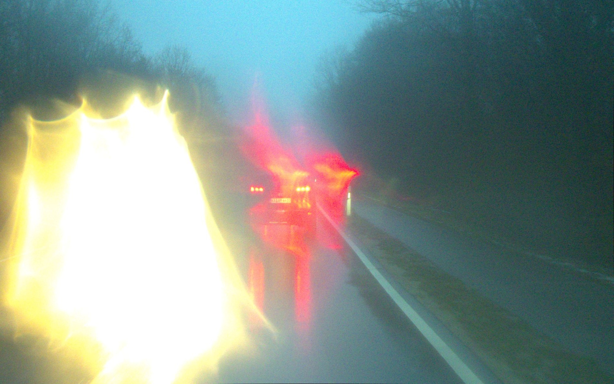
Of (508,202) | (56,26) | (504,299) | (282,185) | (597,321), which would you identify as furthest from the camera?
(56,26)

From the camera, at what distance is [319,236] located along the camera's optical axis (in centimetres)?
2550

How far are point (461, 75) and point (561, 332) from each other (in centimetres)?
3788

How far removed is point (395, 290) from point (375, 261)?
13.9ft

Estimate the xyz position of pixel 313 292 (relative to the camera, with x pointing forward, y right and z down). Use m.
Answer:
(25.39, 0.19, 2.40)

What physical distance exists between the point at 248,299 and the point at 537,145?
1768 cm

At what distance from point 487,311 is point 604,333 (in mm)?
1973

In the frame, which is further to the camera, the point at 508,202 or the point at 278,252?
the point at 508,202

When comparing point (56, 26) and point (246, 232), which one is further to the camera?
point (56, 26)

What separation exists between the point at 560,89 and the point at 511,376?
90.3 feet

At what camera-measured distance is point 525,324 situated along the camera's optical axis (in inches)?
462

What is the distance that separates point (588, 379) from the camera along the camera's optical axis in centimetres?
873

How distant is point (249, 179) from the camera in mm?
25478

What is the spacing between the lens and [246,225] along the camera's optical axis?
25.4 metres

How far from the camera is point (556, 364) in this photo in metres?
9.56

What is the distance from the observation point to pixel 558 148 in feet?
128

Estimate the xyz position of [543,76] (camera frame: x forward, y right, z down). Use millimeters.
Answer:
(38053, 8297, -3856)

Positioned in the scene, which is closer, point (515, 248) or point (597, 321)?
point (597, 321)

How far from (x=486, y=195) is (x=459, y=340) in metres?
39.3

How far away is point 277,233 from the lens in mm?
25499

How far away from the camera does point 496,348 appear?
988cm

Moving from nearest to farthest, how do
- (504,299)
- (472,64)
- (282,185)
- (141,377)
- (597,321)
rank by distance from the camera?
(141,377) < (597,321) < (504,299) < (282,185) < (472,64)

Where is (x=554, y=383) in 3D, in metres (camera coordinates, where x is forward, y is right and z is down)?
(8.38, 1.91, 1.48)
